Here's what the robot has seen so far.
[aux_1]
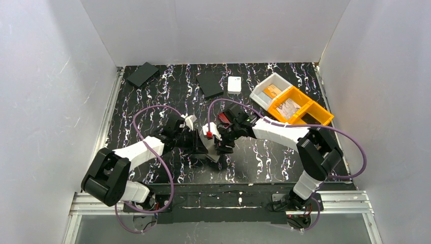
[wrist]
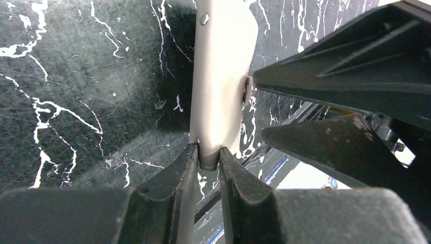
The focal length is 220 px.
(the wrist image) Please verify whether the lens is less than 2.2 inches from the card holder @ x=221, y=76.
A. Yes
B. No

B.

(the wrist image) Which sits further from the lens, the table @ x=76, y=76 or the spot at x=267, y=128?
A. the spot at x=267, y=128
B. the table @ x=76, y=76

A.

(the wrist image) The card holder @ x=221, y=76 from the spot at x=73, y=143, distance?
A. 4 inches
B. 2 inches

A.

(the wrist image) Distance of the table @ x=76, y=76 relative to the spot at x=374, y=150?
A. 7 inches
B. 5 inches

A.

